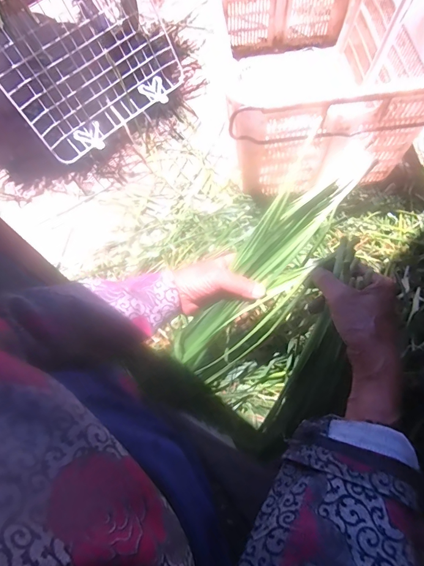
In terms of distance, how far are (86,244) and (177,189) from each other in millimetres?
292

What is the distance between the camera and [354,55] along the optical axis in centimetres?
116.7

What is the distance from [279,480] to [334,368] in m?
0.138

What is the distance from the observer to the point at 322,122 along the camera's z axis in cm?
73.0

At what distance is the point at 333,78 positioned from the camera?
115.5 cm

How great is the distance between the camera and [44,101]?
870 mm

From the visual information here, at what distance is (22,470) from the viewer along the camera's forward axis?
0.650 feet

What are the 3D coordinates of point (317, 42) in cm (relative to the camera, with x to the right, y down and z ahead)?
(36.6, -84.0, 123.6)

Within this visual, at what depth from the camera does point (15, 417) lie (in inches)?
8.35

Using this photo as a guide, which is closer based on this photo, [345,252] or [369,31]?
[345,252]

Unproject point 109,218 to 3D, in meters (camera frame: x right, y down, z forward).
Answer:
(-0.283, -0.182, 1.003)

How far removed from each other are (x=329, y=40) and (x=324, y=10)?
95 mm

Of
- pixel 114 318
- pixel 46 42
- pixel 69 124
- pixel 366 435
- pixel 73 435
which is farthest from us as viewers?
pixel 69 124

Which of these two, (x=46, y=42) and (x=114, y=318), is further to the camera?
(x=46, y=42)

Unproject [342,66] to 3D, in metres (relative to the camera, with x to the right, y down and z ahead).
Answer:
(0.434, -0.720, 1.180)

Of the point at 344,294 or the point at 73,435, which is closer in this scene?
the point at 73,435

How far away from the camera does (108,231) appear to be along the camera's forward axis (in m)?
0.984

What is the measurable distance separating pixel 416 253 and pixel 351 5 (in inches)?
32.30

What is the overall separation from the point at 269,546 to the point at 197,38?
1.465m

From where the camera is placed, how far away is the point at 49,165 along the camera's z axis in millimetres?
1059

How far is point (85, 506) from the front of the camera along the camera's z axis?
0.681 ft

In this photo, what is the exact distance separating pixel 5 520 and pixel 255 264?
0.343m

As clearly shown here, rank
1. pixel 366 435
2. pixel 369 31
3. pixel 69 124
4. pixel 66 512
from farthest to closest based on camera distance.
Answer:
pixel 369 31
pixel 69 124
pixel 366 435
pixel 66 512
